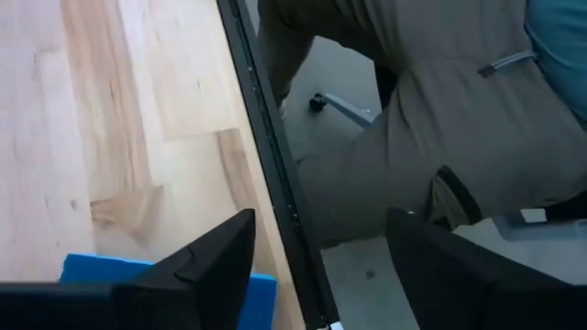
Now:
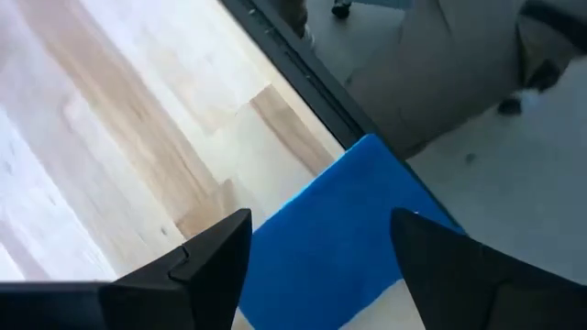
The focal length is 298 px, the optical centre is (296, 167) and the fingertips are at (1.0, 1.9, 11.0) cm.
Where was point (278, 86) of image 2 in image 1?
[243, 132]
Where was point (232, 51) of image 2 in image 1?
[220, 89]
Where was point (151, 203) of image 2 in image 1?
[78, 174]
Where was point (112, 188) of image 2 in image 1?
[45, 143]
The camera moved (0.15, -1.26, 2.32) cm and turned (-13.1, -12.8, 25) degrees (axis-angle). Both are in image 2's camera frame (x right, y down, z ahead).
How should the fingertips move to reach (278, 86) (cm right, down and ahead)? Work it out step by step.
Match in image 1: (243, 132)
Lens distortion: small
Without the rotation = (243, 132) rotated by (13.1, 12.8, -25) degrees = (282, 76)
Disparity in y = 76 − 86 = -10 px
Pixels from centre = 76 − 167 = -91 px
Depth = (focal length × move down − pixels from centre × move ahead) ÷ disparity = (298 × (-1.26) − (-91) × 2.32) ÷ (-10) = (-375.48 − (-211.12)) ÷ (-10) = -164.36 ÷ (-10) = 16.4 cm
Right of the camera = (x − centre x) × depth ÷ focal length = (278 − 296) × 16.4 ÷ 298 = -1.0 cm
Down from the camera = (y − centre y) × depth ÷ focal length = (86 − 167) × 16.4 ÷ 298 = -4.5 cm
Offset = (right, down, depth) − fingertips = (-1.0, -4.5, 16.4) − (1.0, 1.9, 11.0) = (-2.0, -6.4, 5.4) cm
Between the fingers? no
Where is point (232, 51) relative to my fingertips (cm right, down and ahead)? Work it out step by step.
Match in image 1: (220, 89)
Lens distortion: small
Without the rotation = (220, 89) rotated by (13.1, 12.8, -25) degrees = (242, 46)
Disparity in x = 242 − 232 = 10 px
Pixels from centre = 242 − 296 = -54 px
Depth = (focal length × move right − pixels from centre × move ahead) ÷ disparity = (298 × 0.15 − (-54) × 2.32) ÷ 10 = (44.7 − (-125.28)) ÷ 10 = 169.98 ÷ 10 = 17.0 cm
Right of the camera = (x − centre x) × depth ÷ focal length = (232 − 296) × 17.0 ÷ 298 = -3.7 cm
Down from the camera = (y − centre y) × depth ÷ focal length = (51 − 167) × 17.0 ÷ 298 = -6.6 cm
Offset = (right, down, depth) − fingertips = (-3.7, -6.6, 17.0) − (1.0, 1.9, 11.0) = (-4.7, -8.5, 6.0) cm
Between the fingers? no
